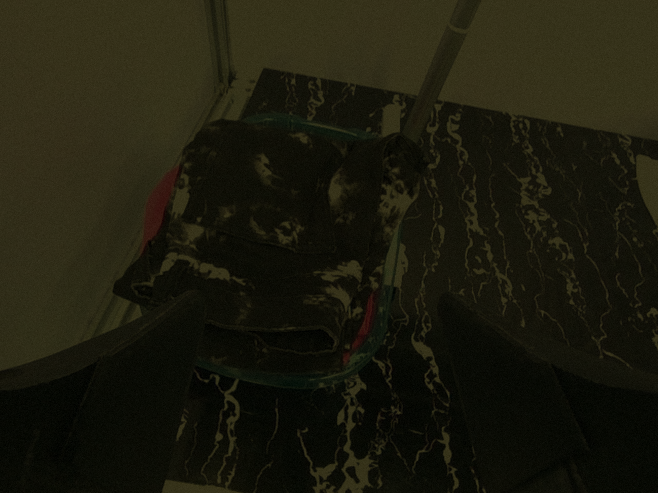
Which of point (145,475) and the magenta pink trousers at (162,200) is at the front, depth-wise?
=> point (145,475)
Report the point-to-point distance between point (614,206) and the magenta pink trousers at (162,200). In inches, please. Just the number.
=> 27.3
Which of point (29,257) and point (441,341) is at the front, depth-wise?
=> point (29,257)
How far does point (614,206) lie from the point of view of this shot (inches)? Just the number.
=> 26.0
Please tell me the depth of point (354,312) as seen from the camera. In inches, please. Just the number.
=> 15.4
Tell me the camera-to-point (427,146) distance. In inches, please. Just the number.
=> 27.5
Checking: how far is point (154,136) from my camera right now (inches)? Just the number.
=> 22.6
